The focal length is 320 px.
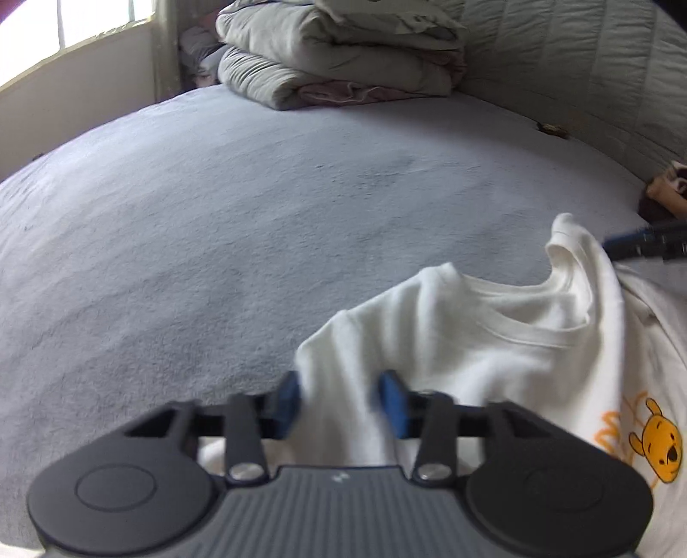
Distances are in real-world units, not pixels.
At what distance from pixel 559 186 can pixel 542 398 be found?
352 mm

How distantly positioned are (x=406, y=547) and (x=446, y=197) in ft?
1.033

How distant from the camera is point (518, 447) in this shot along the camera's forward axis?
61 mm

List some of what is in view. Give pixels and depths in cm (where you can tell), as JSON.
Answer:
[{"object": "grey bed", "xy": [215, 236], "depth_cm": 25.5}, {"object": "white shirt", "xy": [472, 344], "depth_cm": 16.7}, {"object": "brown patterned cloth", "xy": [668, 189]}, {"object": "padded headboard", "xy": [580, 65]}]

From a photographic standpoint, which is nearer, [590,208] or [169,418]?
[169,418]

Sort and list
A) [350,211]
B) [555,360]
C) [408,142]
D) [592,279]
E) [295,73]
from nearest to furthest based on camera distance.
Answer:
1. [555,360]
2. [592,279]
3. [350,211]
4. [408,142]
5. [295,73]

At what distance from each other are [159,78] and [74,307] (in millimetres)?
2030

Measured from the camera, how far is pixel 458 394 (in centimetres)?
15.0

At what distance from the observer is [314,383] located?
15.7 centimetres

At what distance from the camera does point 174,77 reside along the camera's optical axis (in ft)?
4.592

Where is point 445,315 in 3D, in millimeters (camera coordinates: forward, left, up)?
(173, -59, -8)

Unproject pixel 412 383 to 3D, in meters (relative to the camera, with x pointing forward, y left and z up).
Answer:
(0.160, -0.037, -0.042)

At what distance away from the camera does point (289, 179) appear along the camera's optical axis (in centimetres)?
32.3

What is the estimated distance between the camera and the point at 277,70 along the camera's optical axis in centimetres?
54.8

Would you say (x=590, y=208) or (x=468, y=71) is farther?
(x=468, y=71)

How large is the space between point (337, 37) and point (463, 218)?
1.536 ft

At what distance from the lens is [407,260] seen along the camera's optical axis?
0.231 meters

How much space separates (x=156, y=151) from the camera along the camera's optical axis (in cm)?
43.2
